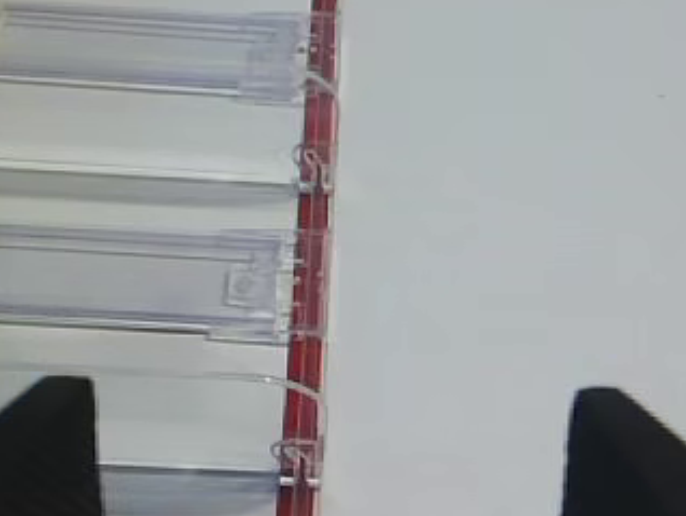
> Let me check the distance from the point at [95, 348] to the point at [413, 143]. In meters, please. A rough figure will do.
~0.13 m
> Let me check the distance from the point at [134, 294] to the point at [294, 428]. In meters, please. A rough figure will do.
~0.07 m
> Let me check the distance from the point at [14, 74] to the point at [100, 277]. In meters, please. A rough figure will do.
~0.10 m
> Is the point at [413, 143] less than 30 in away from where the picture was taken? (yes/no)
yes
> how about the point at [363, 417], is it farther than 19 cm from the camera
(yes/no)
yes
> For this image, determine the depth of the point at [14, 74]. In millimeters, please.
~386 mm
